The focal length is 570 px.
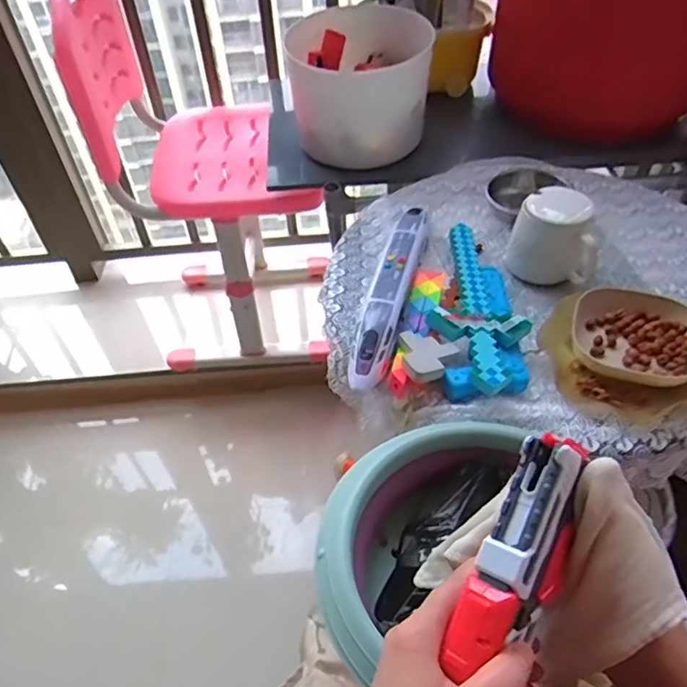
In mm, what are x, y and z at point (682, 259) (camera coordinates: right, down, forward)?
(462, -108, 809)

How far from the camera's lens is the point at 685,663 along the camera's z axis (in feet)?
0.95

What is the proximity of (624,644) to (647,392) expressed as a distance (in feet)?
1.30

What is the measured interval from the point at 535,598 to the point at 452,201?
2.388 ft

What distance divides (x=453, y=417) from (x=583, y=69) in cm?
72.1

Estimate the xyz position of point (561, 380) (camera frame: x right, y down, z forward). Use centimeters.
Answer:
(24.2, 4.5, 63.7)

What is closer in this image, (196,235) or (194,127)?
(194,127)

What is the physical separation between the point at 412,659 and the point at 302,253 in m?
1.35

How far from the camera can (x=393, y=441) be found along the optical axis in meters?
0.56

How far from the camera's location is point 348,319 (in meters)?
0.74

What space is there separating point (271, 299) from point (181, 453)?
1.10 metres

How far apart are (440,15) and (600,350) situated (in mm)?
735

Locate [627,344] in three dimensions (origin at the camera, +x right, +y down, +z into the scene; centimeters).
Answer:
(33.0, 0.5, 67.4)

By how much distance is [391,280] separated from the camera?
713 millimetres

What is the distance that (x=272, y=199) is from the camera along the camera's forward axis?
0.99 meters

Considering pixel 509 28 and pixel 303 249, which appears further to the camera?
pixel 303 249

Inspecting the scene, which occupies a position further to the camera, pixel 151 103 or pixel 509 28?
pixel 151 103

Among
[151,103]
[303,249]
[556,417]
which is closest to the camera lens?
[556,417]

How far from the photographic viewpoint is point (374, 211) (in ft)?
3.04

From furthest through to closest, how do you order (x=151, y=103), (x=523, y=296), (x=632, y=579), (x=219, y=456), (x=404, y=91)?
1. (x=219, y=456)
2. (x=151, y=103)
3. (x=404, y=91)
4. (x=523, y=296)
5. (x=632, y=579)

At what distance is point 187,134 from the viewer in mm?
1246

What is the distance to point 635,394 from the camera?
62.9cm

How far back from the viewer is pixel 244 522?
8.499ft
